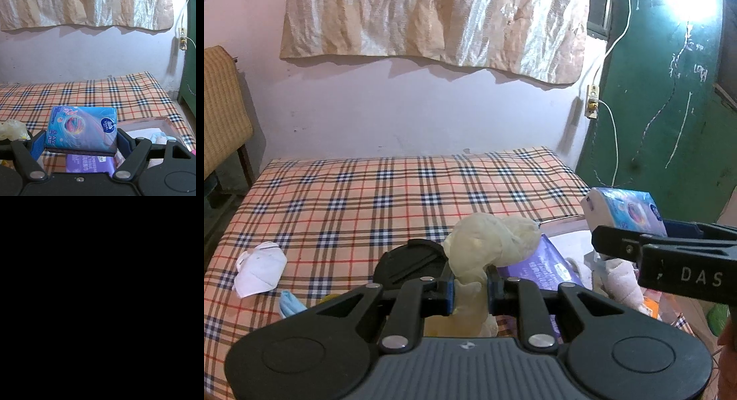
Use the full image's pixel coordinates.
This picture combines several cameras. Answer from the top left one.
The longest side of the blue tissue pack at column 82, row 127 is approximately 64 millimeters.
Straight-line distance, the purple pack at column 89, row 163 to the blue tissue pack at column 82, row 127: 167 millimeters.
